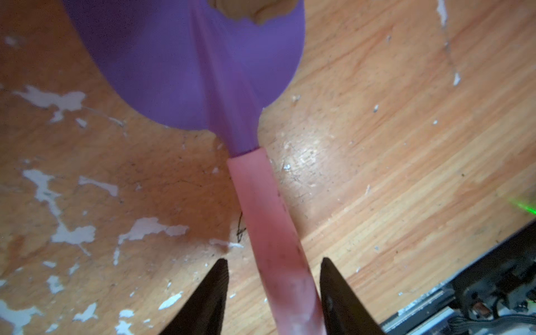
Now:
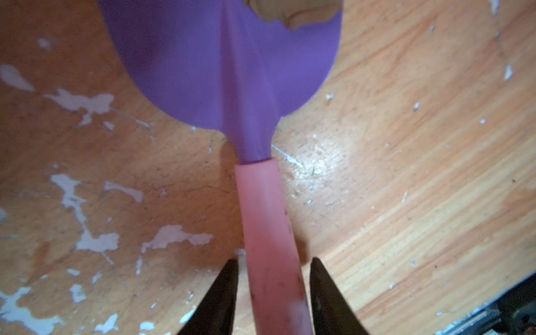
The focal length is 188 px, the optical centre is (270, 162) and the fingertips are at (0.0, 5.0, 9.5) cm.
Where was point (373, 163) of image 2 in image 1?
[338, 159]
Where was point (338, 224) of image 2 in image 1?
[307, 215]
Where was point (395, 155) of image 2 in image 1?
[358, 152]
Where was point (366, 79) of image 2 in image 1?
[330, 83]
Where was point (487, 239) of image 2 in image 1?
[441, 226]
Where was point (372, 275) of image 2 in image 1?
[340, 260]
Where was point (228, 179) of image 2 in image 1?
[202, 174]
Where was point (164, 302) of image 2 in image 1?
[142, 290]
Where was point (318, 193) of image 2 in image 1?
[288, 186]
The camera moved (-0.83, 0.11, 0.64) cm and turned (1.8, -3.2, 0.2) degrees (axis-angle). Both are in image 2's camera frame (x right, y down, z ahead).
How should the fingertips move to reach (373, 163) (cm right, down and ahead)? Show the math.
Same point in image 1: (338, 159)
Lens distortion: small
Without the rotation = (338, 159) rotated by (-1.8, 3.2, -0.2) degrees = (350, 165)
Parallax in x = 350 - 373 = -23 px
Pixels from centre = 350 - 270 = 80 px
Depth = (focal length * move right - pixels from centre * move ahead) / parallax = (188 * (-0.83) - 80 * 0.64) / (-23) = (-156.04 - 51.2) / (-23) = -207.24 / (-23) = 9.0 cm
Right of the camera = (x - centre x) * depth / focal length = (373 - 270) * 9.0 / 188 = 4.9 cm
Down from the camera = (y - centre y) * depth / focal length = (163 - 162) * 9.0 / 188 = 0.0 cm
From the fingertips = (right, down, depth) - fingertips = (4.9, 0.0, 9.0) - (0.0, 5.0, 9.5) = (4.9, -5.0, -0.5) cm
Between the fingers? no
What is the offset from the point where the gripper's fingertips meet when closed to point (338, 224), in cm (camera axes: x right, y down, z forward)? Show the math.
Same point in image 1: (307, 215)
Lens distortion: small
Without the rotation = (307, 215) rotated by (-1.8, 3.2, -0.2) degrees = (319, 222)
Parallax in x = 319 - 338 = -19 px
Pixels from centre = 319 - 270 = 49 px
Depth = (focal length * move right - pixels from centre * move ahead) / parallax = (188 * (-0.83) - 49 * 0.64) / (-19) = (-156.04 - 31.36) / (-19) = -187.4 / (-19) = 9.9 cm
Right of the camera ~ 3.6 cm
Down from the camera ~ 3.1 cm
From the fingertips = (right, down, depth) - fingertips = (3.6, 3.1, 9.9) - (0.0, 5.0, 9.5) = (3.6, -1.9, 0.4) cm
Between the fingers? maybe
